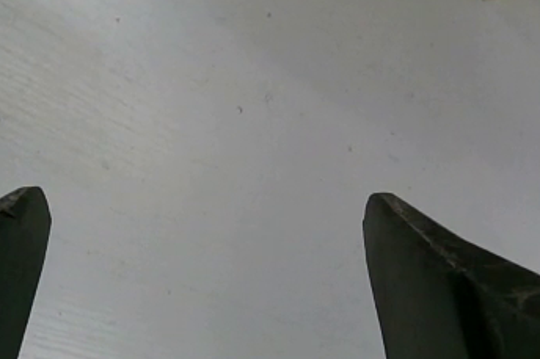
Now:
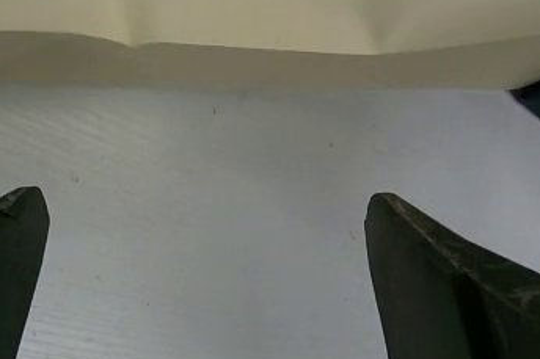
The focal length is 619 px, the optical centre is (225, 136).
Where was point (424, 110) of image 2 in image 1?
[441, 121]
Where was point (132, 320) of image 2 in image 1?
[153, 306]
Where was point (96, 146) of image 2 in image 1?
[127, 136]
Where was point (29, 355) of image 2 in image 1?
[54, 333]
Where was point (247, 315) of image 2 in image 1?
[262, 310]
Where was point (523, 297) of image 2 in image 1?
on the gripper
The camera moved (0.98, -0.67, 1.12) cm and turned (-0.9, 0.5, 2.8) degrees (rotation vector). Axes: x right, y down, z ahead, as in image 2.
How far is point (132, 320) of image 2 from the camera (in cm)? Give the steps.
Match in image 1: (153, 306)
Lens distortion: small
With the camera's turn undone = (153, 306) rotated by (0.9, -0.5, -2.8) degrees = (156, 299)
Shift in x = 156 − 132 = 24 px
Pixels from centre = 156 − 225 = -69 px
Depth = (focal length × move right − pixels from centre × move ahead) ÷ shift = (619 × 0.98 − (-69) × 1.12) ÷ 24 = (606.62 − (-77.28)) ÷ 24 = 683.9 ÷ 24 = 28.5 cm
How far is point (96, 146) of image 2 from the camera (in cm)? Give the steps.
Match in image 1: (127, 136)
Lens distortion: small
With the camera's turn undone = (127, 136) rotated by (0.9, -0.5, -2.8) degrees = (121, 131)
Shift in x = 121 − 96 = 25 px
Pixels from centre = 121 − 225 = -104 px
Depth = (focal length × move right − pixels from centre × move ahead) ÷ shift = (619 × 0.98 − (-104) × 1.12) ÷ 25 = (606.62 − (-116.48)) ÷ 25 = 723.1 ÷ 25 = 28.9 cm
